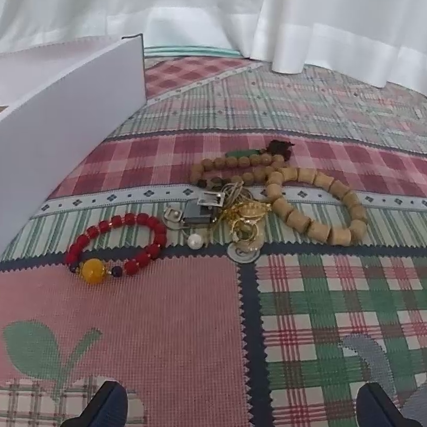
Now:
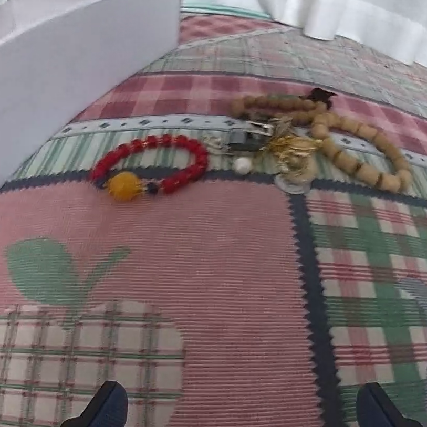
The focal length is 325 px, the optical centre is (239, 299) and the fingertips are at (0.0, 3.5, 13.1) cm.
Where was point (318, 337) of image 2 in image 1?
[258, 401]
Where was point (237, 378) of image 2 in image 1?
out of view
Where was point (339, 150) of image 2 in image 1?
[290, 210]
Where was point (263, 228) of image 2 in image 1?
[213, 302]
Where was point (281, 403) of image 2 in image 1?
out of view
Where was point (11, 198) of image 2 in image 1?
[2, 280]
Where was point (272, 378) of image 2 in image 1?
out of view
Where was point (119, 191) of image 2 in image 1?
[89, 278]
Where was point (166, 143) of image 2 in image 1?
[129, 221]
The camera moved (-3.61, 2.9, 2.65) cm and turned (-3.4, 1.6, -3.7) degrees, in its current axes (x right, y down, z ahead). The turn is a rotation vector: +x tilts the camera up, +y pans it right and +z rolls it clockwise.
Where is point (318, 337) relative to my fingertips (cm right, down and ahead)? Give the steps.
In image 1: (258, 401)
Lens distortion: small
Corrected for the turn = (258, 401) rotated by (3.4, -1.6, 3.7) degrees = (243, 381)
Disparity in x = 243 - 318 = -75 px
Pixels from centre = 243 - 239 = 4 px
Depth = (focal length * move right - pixels from centre * move ahead) / disparity = (325 * (-3.61) - 4 * 2.65) / (-75) = (-1173.25 - 10.6) / (-75) = -1183.85 / (-75) = 15.8 cm
Right of the camera = (x - centre x) * depth / focal length = (318 - 239) * 15.8 / 325 = 3.8 cm
Down from the camera = (y - centre y) * depth / focal length = (337 - 299) * 15.8 / 325 = 1.8 cm
From the fingertips = (right, down, depth) - fingertips = (3.8, 1.8, 15.8) - (0.0, 3.5, 13.1) = (3.8, -1.7, 2.7) cm
Would closing now pinch that exact spot? no
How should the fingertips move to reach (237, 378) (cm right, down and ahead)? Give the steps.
In image 1: out of view, so can't triangulate
Depth: about 14.0 cm
Right of the camera = (x - centre x) * depth / focal length = (237 - 239) * 14.0 / 325 = -0.1 cm
Down from the camera = (y - centre y) * depth / focal length = (378 - 299) * 14.0 / 325 = 3.4 cm
From the fingertips = (right, down, depth) - fingertips = (-0.1, 3.4, 14.0) - (0.0, 3.5, 13.1) = (-0.1, -0.1, 0.9) cm
Would closing now pinch that exact spot? maybe
